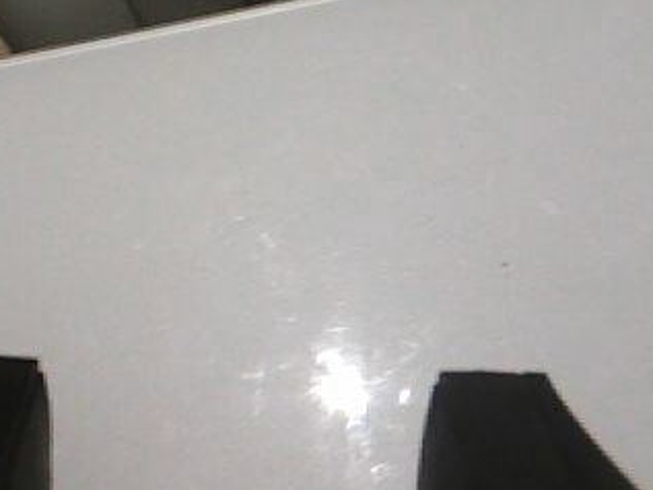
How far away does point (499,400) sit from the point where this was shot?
~107 mm
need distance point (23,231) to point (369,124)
~240 mm
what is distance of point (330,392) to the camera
~567 mm
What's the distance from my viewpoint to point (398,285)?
~595 mm
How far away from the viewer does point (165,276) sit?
~624 mm
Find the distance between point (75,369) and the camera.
~600 mm
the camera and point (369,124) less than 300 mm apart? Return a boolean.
false
